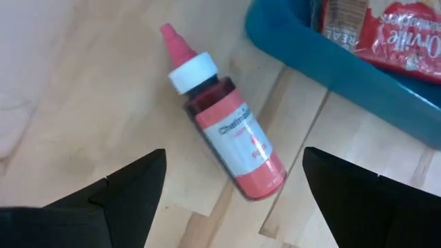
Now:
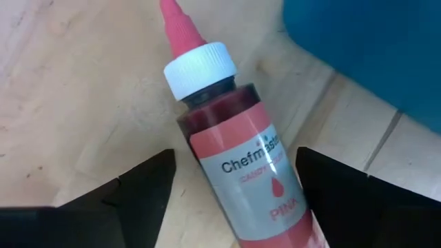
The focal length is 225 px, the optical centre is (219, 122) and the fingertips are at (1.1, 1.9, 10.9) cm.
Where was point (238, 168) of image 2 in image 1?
[228, 130]
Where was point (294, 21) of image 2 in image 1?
[254, 31]
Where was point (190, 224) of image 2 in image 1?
[195, 178]
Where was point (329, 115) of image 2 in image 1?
[282, 95]
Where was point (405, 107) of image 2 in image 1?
[331, 87]
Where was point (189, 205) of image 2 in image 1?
[194, 165]
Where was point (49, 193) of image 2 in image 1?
[87, 170]
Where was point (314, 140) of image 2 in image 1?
[273, 114]
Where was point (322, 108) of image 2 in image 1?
[277, 91]
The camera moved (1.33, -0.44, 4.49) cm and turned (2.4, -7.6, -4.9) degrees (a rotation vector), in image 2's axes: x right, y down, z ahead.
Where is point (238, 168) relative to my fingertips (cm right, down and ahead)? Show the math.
Same point in image 1: (228, 130)
Lens distortion: small
With the camera's turn undone = (228, 130) rotated by (-2.4, 7.6, 4.9) degrees = (257, 142)
Disparity in y = 142 − 168 = -26 px
Pixels from centre = 142 − 122 = 20 px
Depth = (focal length × move down − pixels from centre × move ahead) / disparity = (225 × (-0.44) − 20 × 4.49) / (-26) = (-99 − 89.8) / (-26) = -188.8 / (-26) = 7.3 cm
Right of the camera = (x − centre x) × depth / focal length = (238 − 219) × 7.3 / 225 = 0.6 cm
Down from the camera = (y − centre y) × depth / focal length = (168 − 122) × 7.3 / 225 = 1.5 cm
Offset = (right, down, depth) − fingertips = (0.6, 1.5, 7.3) − (1.1, 1.9, 10.9) = (-0.5, -0.4, -3.6) cm
If I closed now, would that point be between the fingertips? maybe
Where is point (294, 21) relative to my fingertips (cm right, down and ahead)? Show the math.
Same point in image 1: (254, 31)
Lens distortion: small
With the camera's turn undone = (254, 31) rotated by (-2.4, 7.6, 4.9) degrees = (292, 44)
Disparity in y = 44 − 21 = 23 px
Pixels from centre = 44 − 122 = -78 px
Depth = (focal length × move down − pixels from centre × move ahead) / disparity = (225 × (-0.44) − (-78) × 4.49) / 23 = (-99 − (-350.22)) / 23 = 251.22 / 23 = 10.9 cm
Right of the camera = (x − centre x) × depth / focal length = (294 − 219) × 10.9 / 225 = 3.6 cm
Down from the camera = (y − centre y) × depth / focal length = (21 − 122) × 10.9 / 225 = -4.9 cm
Offset = (right, down, depth) − fingertips = (3.6, -4.9, 10.9) − (1.1, 1.9, 10.9) = (2.5, -6.8, 0.0) cm
If I closed now, would that point be between the fingertips? no
